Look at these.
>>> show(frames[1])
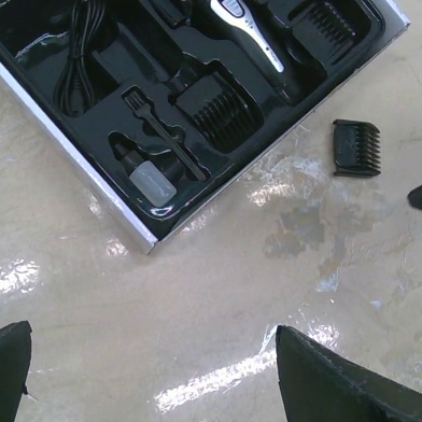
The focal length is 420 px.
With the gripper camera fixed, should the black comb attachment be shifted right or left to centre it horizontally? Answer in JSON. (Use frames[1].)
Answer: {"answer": "left"}
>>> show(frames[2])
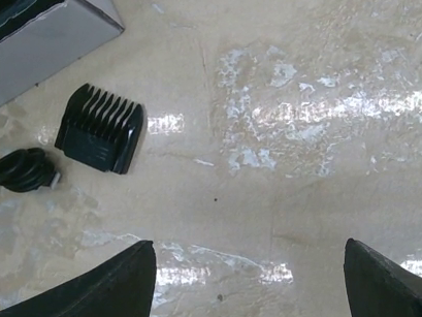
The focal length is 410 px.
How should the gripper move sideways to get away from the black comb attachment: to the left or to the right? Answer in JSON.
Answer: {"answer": "right"}
